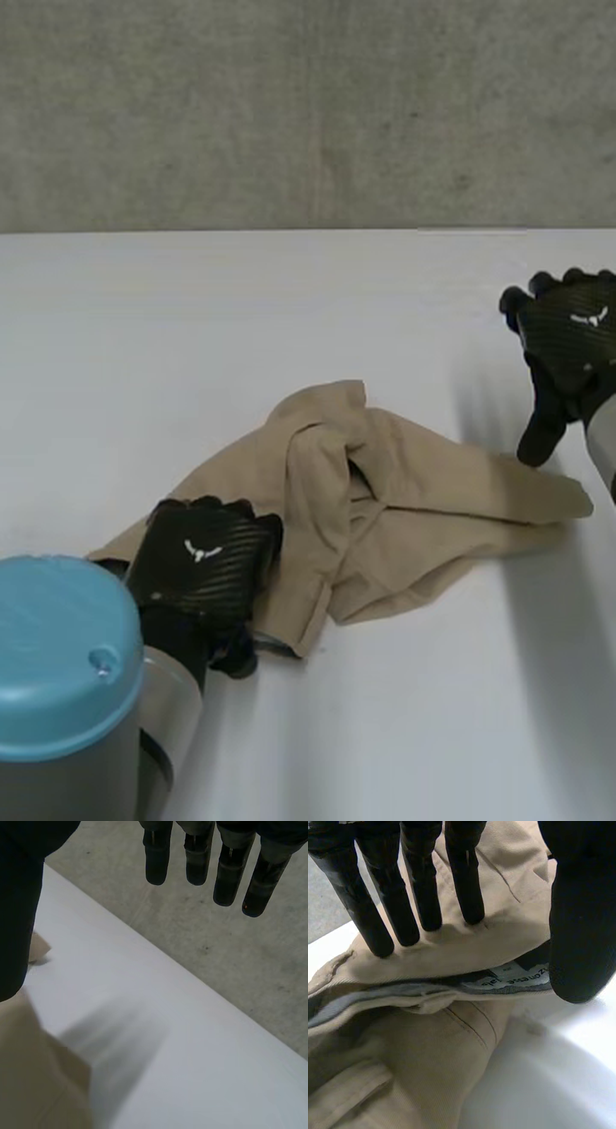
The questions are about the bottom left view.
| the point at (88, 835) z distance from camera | 68.0 centimeters. |
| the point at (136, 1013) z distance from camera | 40.8 centimeters. |
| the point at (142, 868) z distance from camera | 65.6 centimeters. |
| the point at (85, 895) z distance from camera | 71.4 centimeters. |
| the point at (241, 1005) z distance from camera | 65.9 centimeters. |
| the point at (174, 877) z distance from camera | 63.6 centimeters. |
